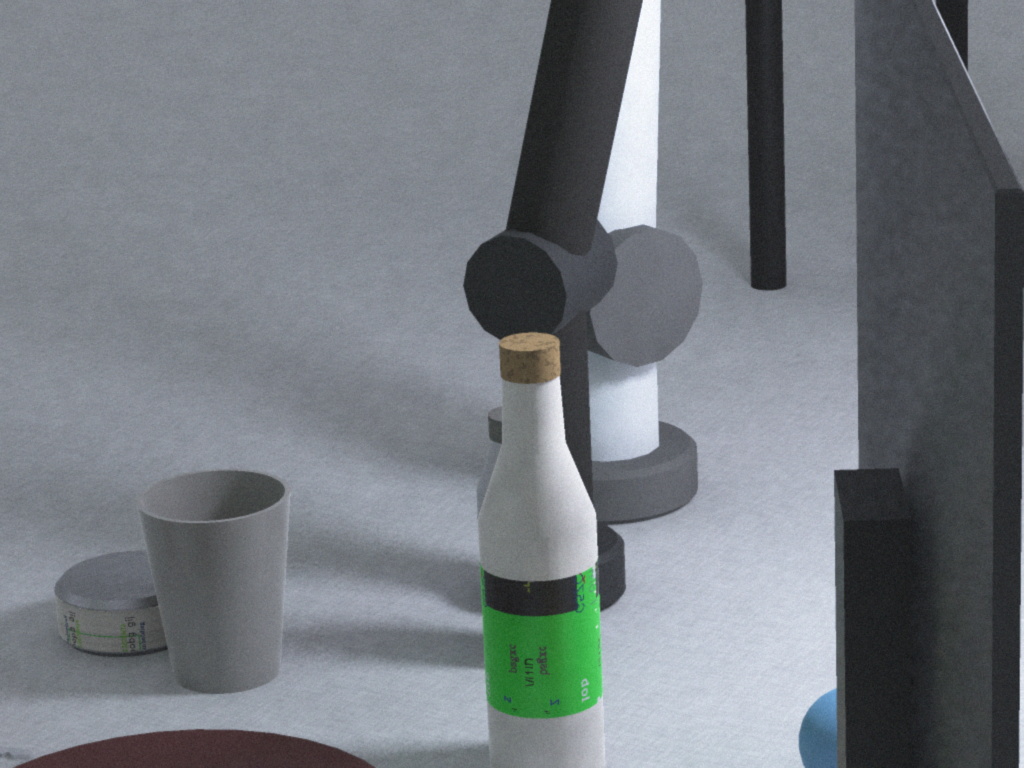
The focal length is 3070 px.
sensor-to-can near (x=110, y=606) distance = 1.74 metres
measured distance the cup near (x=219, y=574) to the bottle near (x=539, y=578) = 0.22 metres
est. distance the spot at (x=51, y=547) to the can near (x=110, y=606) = 0.19 metres
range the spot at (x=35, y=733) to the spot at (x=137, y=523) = 0.32 metres
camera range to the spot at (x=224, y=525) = 1.66 metres
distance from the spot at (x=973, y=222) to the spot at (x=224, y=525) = 0.82 metres
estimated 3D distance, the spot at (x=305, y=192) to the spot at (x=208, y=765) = 1.21 metres
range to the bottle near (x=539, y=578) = 1.53 metres
